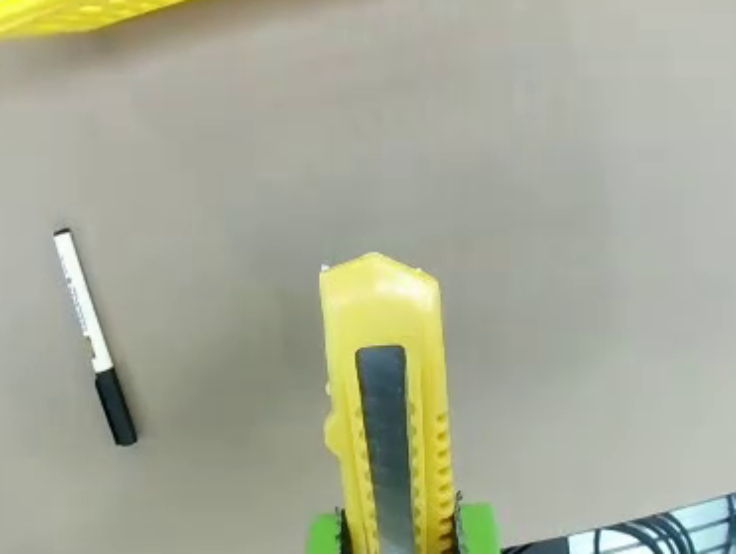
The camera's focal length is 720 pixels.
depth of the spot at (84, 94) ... 0.386 m
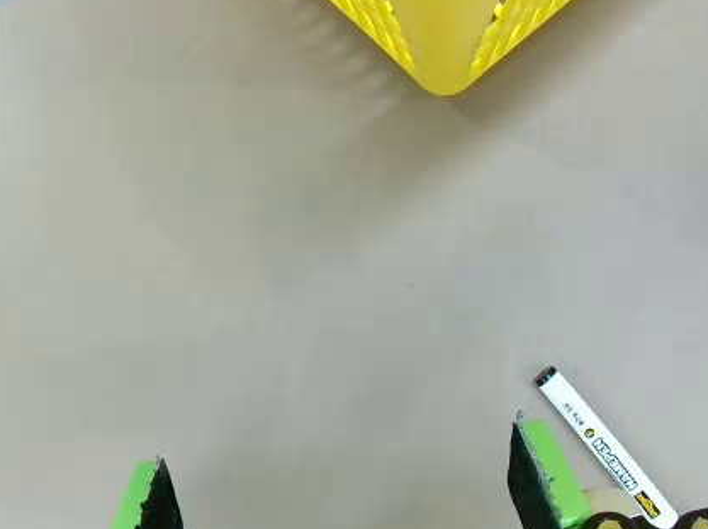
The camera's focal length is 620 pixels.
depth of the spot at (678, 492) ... 0.222 m
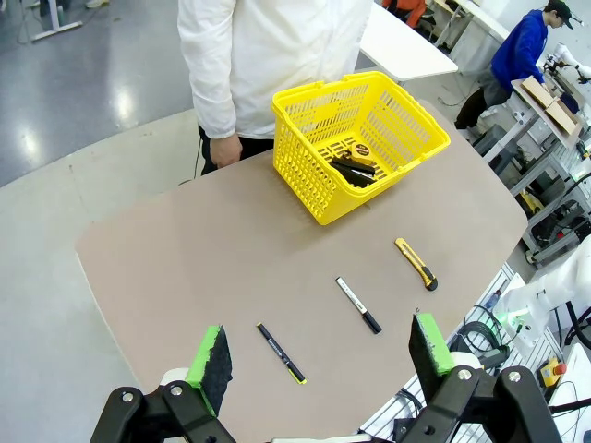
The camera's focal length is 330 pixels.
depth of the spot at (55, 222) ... 1.373 m
